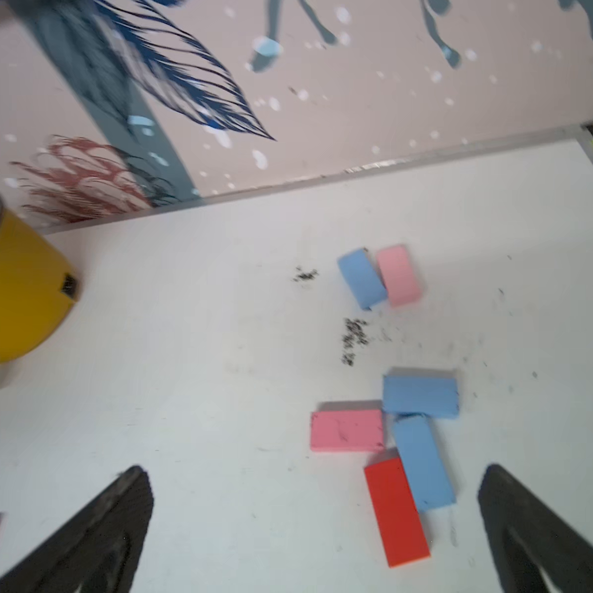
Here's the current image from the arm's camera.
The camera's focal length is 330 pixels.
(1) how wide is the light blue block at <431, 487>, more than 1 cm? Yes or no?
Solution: yes
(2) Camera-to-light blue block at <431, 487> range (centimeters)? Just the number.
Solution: 24.5
